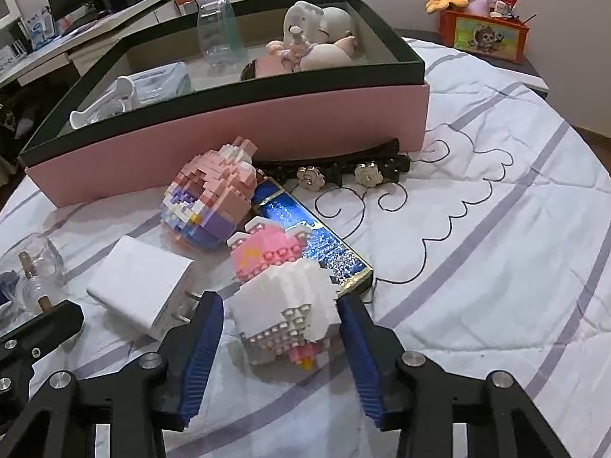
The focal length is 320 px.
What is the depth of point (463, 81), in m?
0.214
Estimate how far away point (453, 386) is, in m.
0.067
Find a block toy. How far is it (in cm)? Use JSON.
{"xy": [206, 202], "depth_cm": 14.3}
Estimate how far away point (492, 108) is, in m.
0.188
